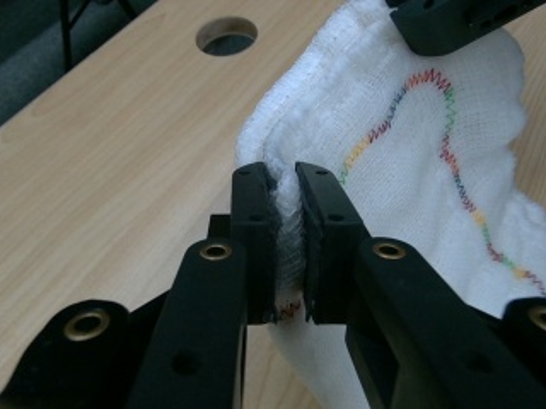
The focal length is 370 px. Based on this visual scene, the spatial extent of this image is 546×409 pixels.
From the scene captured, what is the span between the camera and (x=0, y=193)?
230 millimetres

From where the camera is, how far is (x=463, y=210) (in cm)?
16.0

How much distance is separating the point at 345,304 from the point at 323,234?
18 mm

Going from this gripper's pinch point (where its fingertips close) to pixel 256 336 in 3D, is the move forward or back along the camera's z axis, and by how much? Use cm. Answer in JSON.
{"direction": "forward", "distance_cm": 6.8}

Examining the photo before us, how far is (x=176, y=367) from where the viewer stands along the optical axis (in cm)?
5.0

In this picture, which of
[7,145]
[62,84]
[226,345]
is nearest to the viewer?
[226,345]

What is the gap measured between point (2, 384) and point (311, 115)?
0.195 m

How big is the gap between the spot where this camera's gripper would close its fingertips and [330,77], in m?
0.042

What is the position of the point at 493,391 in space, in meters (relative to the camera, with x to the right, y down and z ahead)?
(0.027, 0.023, 0.046)

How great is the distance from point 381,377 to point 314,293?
22 millimetres

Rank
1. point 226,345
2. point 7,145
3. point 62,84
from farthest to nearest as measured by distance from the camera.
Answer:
point 62,84 > point 7,145 > point 226,345

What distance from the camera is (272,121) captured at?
10.6 cm

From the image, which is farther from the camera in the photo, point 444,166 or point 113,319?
point 444,166

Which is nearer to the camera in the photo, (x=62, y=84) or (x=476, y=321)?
(x=476, y=321)

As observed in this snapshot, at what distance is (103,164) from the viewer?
0.780ft

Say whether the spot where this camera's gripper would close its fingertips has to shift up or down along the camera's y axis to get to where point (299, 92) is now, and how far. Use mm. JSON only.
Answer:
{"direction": "up", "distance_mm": 35}

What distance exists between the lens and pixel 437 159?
0.145 metres

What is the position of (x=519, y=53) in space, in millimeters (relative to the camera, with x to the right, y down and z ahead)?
(106, -65, 165)

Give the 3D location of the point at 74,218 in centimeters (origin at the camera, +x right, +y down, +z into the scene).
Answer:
(-12.1, 0.9, 21.8)

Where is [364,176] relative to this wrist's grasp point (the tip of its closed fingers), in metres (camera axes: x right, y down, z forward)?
(0.025, -0.011, 0.007)

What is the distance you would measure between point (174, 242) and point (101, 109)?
0.127 metres

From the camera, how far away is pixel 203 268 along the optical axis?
0.068 meters

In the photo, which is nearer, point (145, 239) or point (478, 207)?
point (478, 207)

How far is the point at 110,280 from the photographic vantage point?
198 mm

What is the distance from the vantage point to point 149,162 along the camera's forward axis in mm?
236

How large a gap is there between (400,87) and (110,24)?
1567mm
